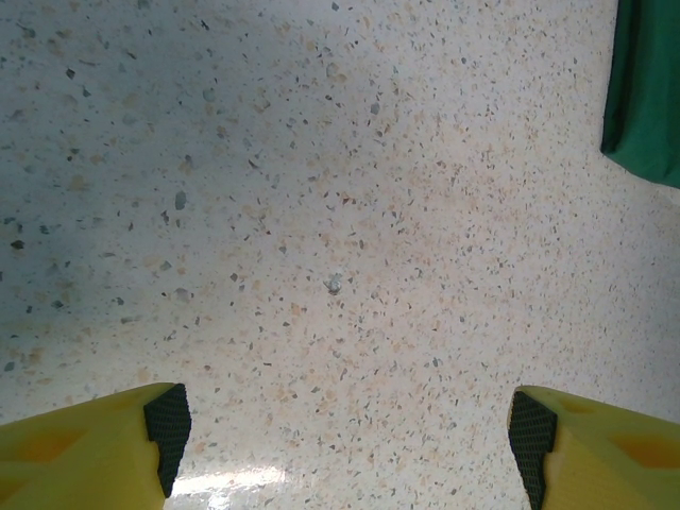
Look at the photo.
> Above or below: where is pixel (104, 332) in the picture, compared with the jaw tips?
above
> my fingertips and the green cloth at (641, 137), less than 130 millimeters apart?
no
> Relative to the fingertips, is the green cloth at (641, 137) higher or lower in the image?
higher
